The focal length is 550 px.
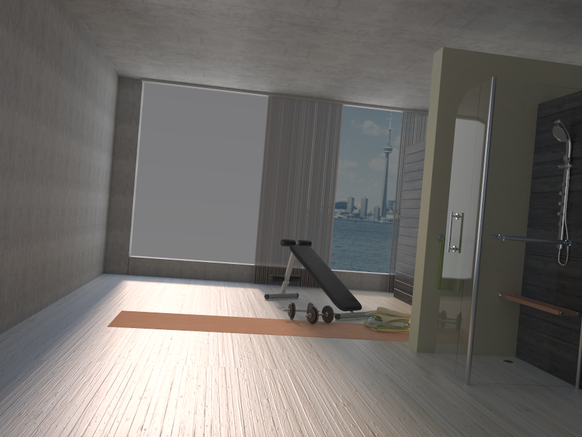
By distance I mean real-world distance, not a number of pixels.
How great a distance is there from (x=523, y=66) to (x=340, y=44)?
5.77ft

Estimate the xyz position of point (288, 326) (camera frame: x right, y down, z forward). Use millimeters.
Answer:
(-20, 1009, 5148)

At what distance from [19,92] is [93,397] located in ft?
7.77

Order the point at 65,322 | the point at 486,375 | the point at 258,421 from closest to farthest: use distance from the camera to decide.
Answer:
the point at 258,421 → the point at 486,375 → the point at 65,322

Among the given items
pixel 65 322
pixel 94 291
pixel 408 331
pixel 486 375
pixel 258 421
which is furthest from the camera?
pixel 94 291

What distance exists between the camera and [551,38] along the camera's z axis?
189 inches

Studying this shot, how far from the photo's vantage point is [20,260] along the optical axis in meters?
4.34

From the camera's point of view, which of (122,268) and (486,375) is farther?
(122,268)

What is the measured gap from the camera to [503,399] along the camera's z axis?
343 centimetres

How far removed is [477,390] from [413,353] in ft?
3.02

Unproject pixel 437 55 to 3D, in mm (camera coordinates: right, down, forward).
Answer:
(1227, -1361, 4614)

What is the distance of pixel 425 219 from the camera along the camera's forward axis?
180 inches

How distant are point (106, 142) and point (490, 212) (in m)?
5.25

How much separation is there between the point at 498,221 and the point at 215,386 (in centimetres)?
213

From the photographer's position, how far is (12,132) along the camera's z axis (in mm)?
3973

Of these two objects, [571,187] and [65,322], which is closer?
[571,187]

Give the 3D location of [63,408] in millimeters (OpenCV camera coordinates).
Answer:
(-1118, 935, 2722)

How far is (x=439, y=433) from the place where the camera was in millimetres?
2779

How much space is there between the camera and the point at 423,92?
714cm

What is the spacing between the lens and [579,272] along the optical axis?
3.78 metres

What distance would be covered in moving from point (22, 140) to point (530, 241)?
375 cm

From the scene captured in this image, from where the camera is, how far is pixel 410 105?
7.99m

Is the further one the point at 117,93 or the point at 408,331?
the point at 117,93
